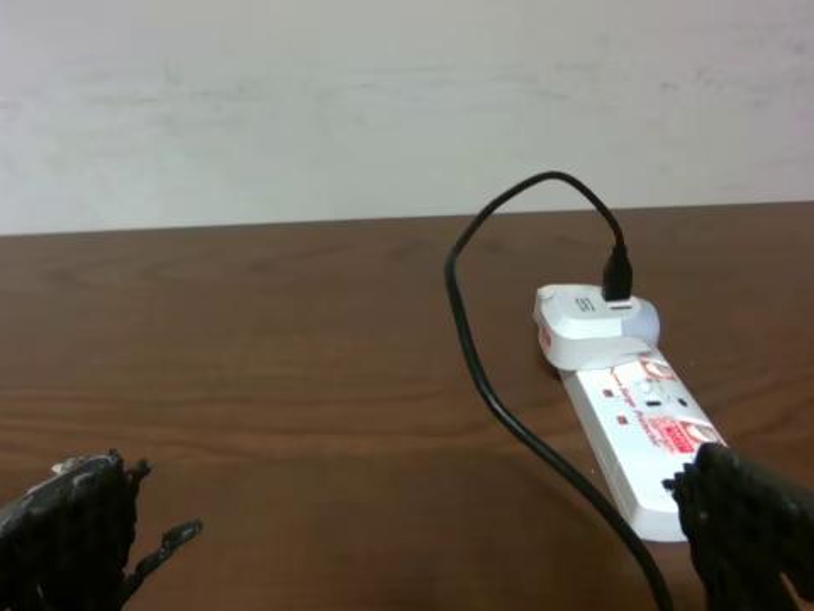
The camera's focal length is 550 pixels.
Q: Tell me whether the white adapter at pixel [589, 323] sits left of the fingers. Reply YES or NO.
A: NO.
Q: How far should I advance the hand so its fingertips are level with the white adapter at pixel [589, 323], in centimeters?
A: 23
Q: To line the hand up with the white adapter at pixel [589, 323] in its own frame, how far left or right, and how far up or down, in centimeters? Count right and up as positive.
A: 12, -8
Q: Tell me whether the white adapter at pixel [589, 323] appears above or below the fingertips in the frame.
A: Above.
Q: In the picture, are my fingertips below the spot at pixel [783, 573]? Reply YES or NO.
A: NO.
